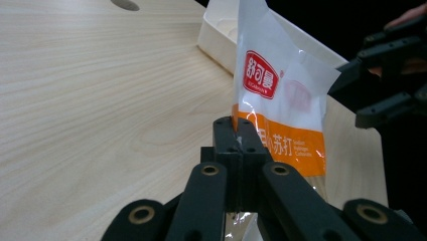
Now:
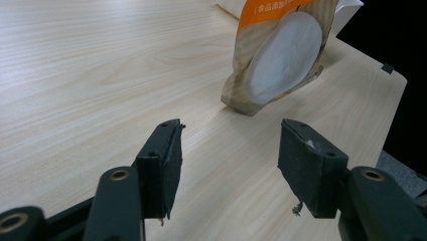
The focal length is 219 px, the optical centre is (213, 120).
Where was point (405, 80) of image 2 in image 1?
[378, 134]
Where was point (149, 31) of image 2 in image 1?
[120, 97]
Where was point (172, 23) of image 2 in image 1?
[149, 80]
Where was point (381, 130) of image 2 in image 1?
hidden
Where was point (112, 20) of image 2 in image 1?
[65, 81]
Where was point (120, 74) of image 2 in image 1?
[81, 193]
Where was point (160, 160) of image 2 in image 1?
on the gripper
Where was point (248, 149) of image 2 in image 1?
out of view
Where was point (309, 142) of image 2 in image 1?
on the gripper
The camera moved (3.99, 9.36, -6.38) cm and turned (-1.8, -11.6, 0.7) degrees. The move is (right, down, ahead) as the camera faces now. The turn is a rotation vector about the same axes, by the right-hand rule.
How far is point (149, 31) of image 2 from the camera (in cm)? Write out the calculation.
In image 1: (120, 97)
Lens distortion: small
With the camera's turn undone = (120, 97) rotated by (1.8, 11.6, -0.7) degrees = (168, 92)
Disparity in y = 92 - 31 = 61 px
Pixels from centre = 92 - 120 = -28 px
Depth = (focal length * move down - pixels from centre * move ahead) / disparity = (219 * 9.36 - (-28) * (-6.38)) / 61 = (2049.84 - 178.64) / 61 = 1871.2 / 61 = 30.7 cm
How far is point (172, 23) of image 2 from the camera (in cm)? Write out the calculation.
In image 1: (149, 80)
Lens distortion: small
With the camera's turn undone = (149, 80) rotated by (1.8, 11.6, -0.7) degrees = (194, 75)
Disparity in y = 75 - 23 = 52 px
Pixels from centre = 75 - 120 = -45 px
Depth = (focal length * move down - pixels from centre * move ahead) / disparity = (219 * 9.36 - (-45) * (-6.38)) / 52 = (2049.84 - 287.1) / 52 = 1762.74 / 52 = 33.9 cm
